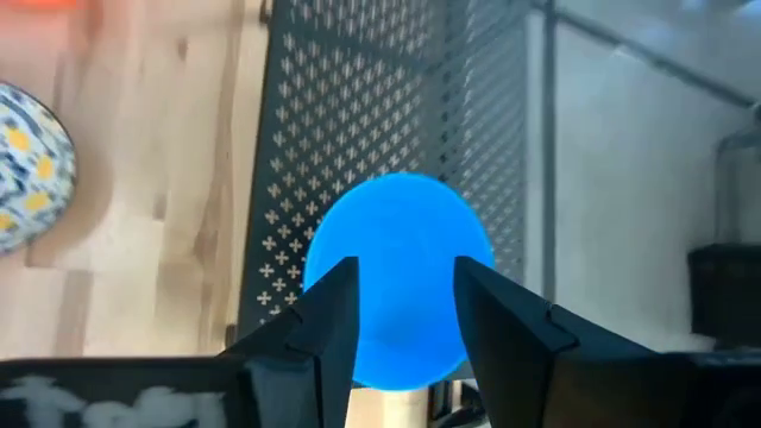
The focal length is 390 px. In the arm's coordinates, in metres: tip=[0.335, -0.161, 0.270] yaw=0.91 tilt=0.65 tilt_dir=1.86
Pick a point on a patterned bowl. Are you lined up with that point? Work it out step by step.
Patterned bowl: pixel (38, 159)
Going straight down, the gripper lands at: (302, 274)
Gap right in the image ≈ -0.165 m
Gap up in the image ≈ 0.075 m
Image right, in the arm's axes = (cos(yaw), sin(yaw)) = (cos(0.91), sin(0.91)) = (0.614, 0.790)
Image up, in the arm's axes = (-sin(yaw), cos(yaw)) = (-0.790, 0.614)
Move = gap right × image right + gap up × image up = -0.165 × (0.614, 0.790) + 0.075 × (-0.790, 0.614) = (-0.161, -0.084) m
New position = tip + move = (0.335, -0.161) + (-0.161, -0.084) = (0.174, -0.245) m
Distance to move = √((-0.161)² + (-0.084)²) = 0.182 m
Lined up (within 0.02 m)? 0.182 ≥ 0.02, so no
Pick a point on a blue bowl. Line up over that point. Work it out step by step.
Blue bowl: pixel (400, 224)
Going straight down, the gripper lands at: (302, 274)
Gap right in the image ≈ 0.051 m
Gap up in the image ≈ 0.031 m
Image right, in the arm's axes = (cos(yaw), sin(yaw)) = (cos(0.91), sin(0.91)) = (0.614, 0.790)
Image up, in the arm's axes = (-sin(yaw), cos(yaw)) = (-0.790, 0.614)
Move = gap right × image right + gap up × image up = 0.051 × (0.614, 0.790) + 0.031 × (-0.790, 0.614) = (0.007, 0.059) m
New position = tip + move = (0.335, -0.161) + (0.007, 0.059) = (0.342, -0.102) m
Distance to move = √(0.007² + 0.059²) = 0.059 m
Already lined up (within 0.02 m)? 0.059 ≥ 0.02, so no
